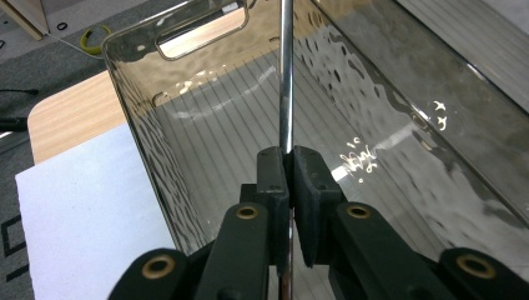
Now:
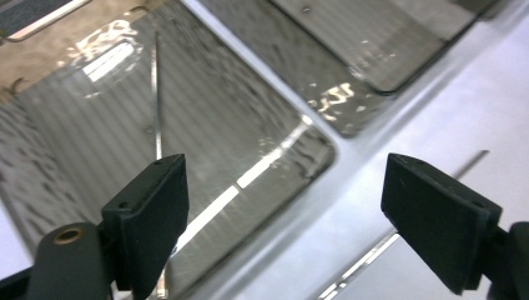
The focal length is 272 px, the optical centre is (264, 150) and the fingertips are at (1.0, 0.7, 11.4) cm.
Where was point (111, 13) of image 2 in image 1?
[253, 41]
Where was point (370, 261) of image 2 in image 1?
out of view
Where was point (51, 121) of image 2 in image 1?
[182, 139]
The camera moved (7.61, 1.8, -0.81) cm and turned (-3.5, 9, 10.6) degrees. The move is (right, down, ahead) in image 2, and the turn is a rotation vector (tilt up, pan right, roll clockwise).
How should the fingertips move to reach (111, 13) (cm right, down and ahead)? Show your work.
In image 1: (253, 41)
Lens distortion: small
Without the rotation = (253, 41) rotated by (3.5, -9, -10.6) degrees = (186, 26)
Shift in x = 186 − 111 = 75 px
Pixels from centre = 186 − 264 = -78 px
Depth = (focal length × move right − pixels from centre × move ahead) / shift = (272 × 7.61 − (-78) × (-0.81)) / 75 = (2069.92 − 63.18) / 75 = 2006.74 / 75 = 26.8 cm
Right of the camera ≈ -15.3 cm
Down from the camera ≈ -13.7 cm
From the fingertips = (right, down, depth) − fingertips = (-15.3, -13.7, 26.8) − (1.0, 0.7, 11.4) = (-16.3, -14.4, 15.4) cm
Between the fingers? no
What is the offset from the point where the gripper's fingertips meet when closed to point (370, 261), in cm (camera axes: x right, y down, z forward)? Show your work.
In image 1: out of view, so can't triangulate
Depth by eye ≈ 20.1 cm
Right of the camera = (x − centre x) × depth / focal length = (370 − 264) × 20.1 / 272 = 7.8 cm
Down from the camera = (y − centre y) × depth / focal length = (261 − 150) × 20.1 / 272 = 8.2 cm
From the fingertips = (right, down, depth) − fingertips = (7.8, 8.2, 20.1) − (1.0, 0.7, 11.4) = (6.8, 7.5, 8.7) cm
Between the fingers? no
